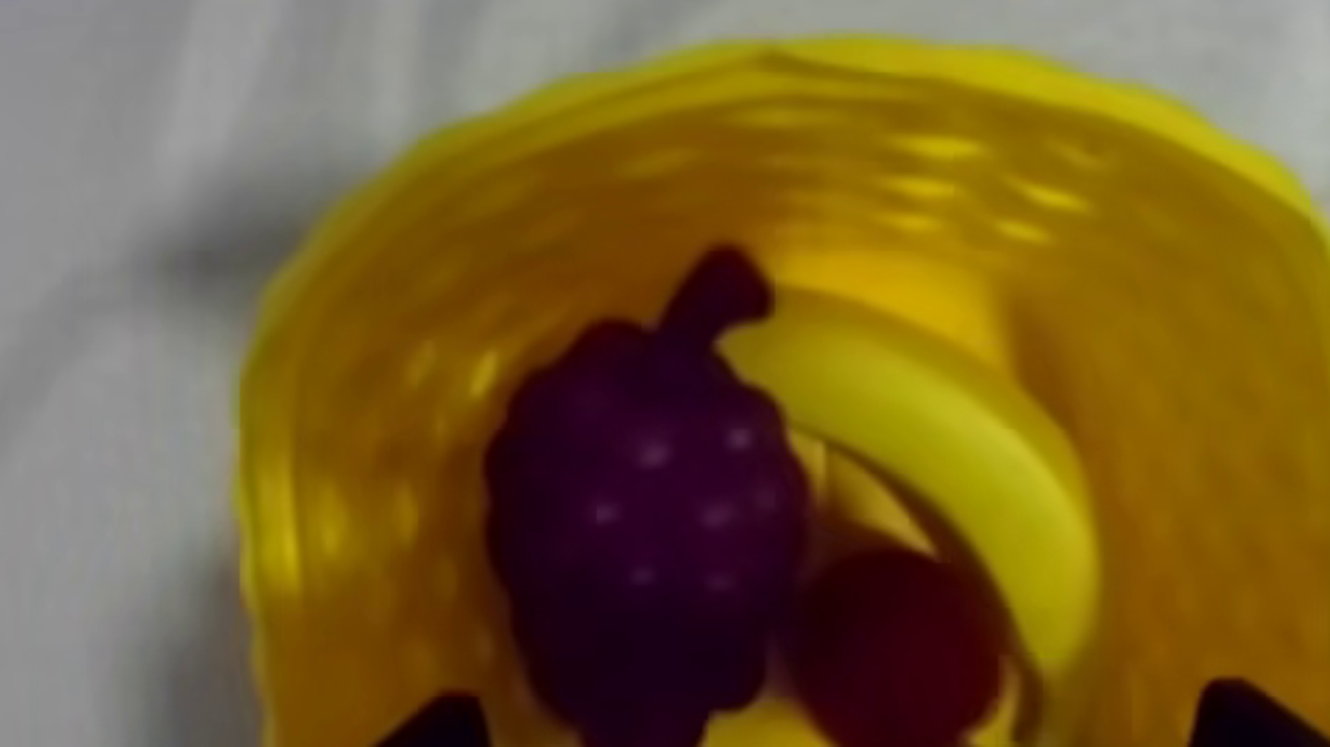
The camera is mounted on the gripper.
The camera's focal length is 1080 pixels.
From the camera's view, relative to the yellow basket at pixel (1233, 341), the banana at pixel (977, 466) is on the left.
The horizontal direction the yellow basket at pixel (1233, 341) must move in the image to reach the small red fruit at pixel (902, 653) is left.
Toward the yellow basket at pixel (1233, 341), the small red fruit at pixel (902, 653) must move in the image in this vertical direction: up.
